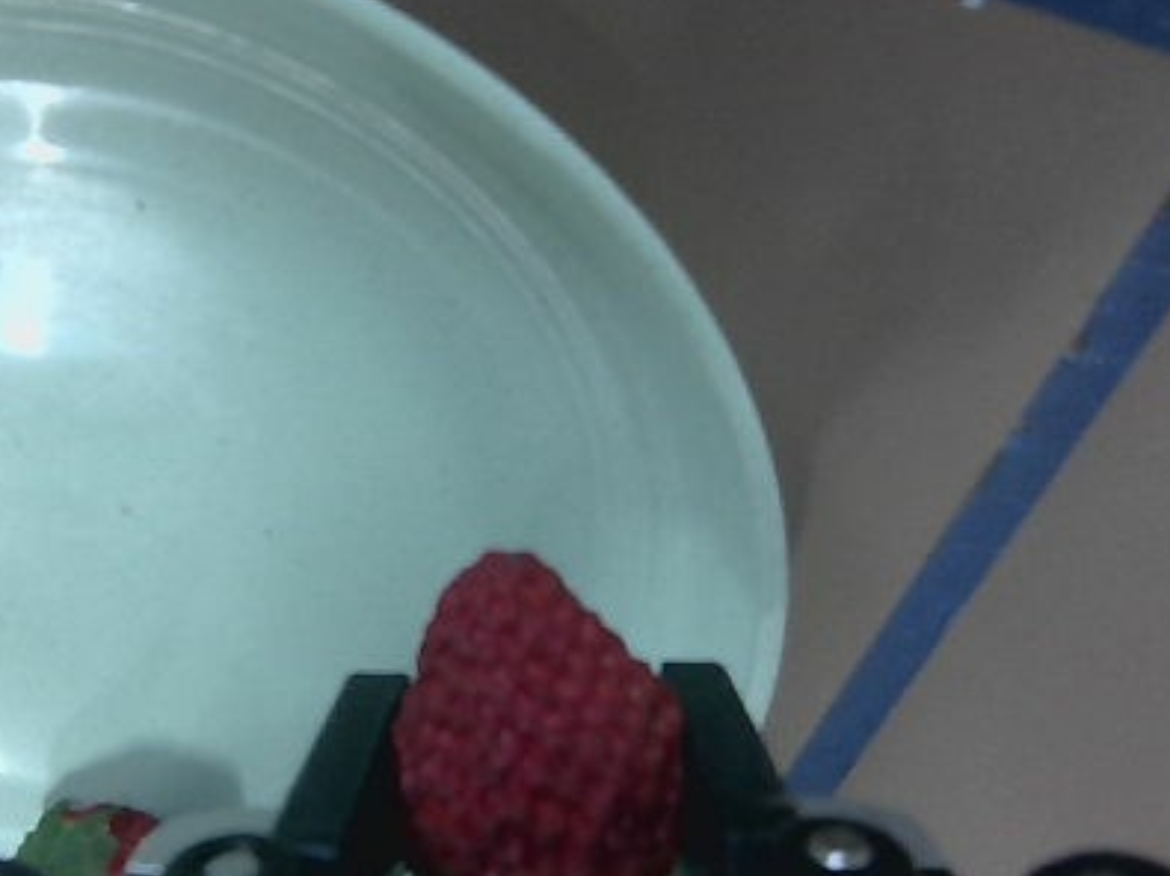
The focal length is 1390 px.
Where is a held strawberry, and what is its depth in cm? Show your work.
Location: (540, 741)
Edges: (395, 756), (682, 756)
Apparent span = 682 - 395 = 287 px
Actual span ≈ 2.7 cm
Distance = focal length × actual span / apparent span = 1390 × 2.7 / 287 = 13.1 cm
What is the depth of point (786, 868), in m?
0.11
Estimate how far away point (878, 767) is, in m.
0.23
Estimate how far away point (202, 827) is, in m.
0.13
